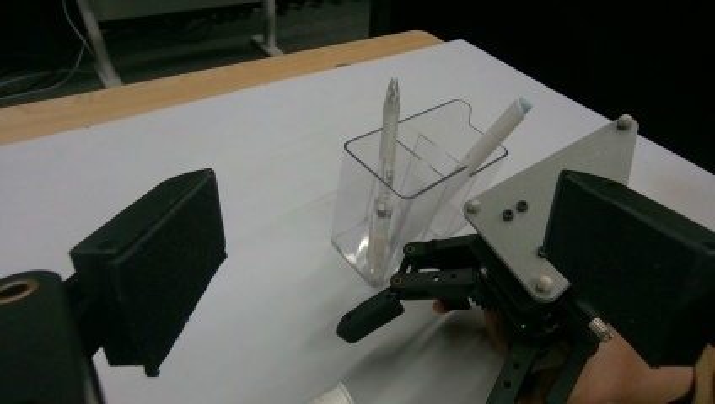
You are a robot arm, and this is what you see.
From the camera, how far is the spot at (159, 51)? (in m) That's 1.805 meters.
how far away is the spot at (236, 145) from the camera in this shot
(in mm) The depth is 384 millimeters.
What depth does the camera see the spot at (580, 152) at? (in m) 0.163 meters or so.
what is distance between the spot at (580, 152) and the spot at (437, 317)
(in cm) roughly 16.4 centimeters
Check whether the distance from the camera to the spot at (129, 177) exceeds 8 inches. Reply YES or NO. YES.
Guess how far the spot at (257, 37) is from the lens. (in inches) 77.5 inches or so.
